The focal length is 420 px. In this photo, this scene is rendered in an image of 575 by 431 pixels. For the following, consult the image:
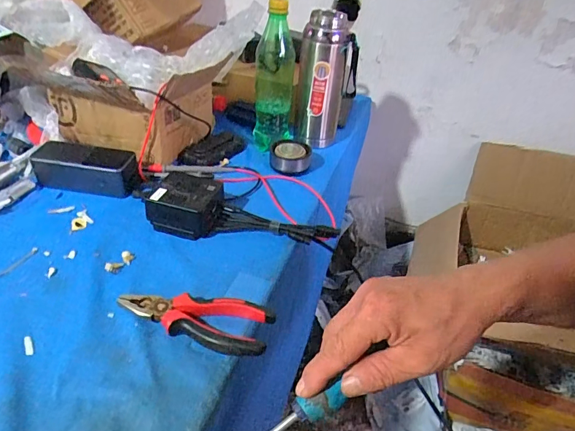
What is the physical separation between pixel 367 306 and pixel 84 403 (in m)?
0.261

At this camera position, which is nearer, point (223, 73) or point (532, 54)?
point (223, 73)

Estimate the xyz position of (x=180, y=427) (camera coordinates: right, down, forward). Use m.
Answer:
(-0.088, 0.176, 0.349)

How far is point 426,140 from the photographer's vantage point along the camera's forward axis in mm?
1000

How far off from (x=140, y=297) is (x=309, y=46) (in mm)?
460

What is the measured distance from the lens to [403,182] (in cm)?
107.8

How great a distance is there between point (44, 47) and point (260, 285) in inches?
21.80

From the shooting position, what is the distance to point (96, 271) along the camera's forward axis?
1.589ft

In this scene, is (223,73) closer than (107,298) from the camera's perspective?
No

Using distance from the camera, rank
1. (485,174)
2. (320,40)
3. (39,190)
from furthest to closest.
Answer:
1. (485,174)
2. (320,40)
3. (39,190)

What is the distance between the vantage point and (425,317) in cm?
27.2

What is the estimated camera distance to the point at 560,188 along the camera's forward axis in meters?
0.921

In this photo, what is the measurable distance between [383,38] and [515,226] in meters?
0.539

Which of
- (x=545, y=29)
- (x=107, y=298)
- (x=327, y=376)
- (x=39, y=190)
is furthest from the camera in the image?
(x=545, y=29)

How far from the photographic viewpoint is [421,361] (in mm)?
270

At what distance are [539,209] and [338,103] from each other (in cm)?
56.9

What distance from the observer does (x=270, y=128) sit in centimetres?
70.4

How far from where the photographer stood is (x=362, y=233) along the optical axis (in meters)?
1.081

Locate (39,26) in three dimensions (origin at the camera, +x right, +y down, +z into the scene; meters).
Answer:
(-0.431, -0.331, 0.748)

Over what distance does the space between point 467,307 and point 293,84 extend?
595 mm

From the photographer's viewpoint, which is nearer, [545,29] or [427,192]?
[545,29]

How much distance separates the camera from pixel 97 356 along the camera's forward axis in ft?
1.310

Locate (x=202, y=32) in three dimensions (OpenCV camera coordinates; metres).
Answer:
(-0.193, -0.419, 0.961)
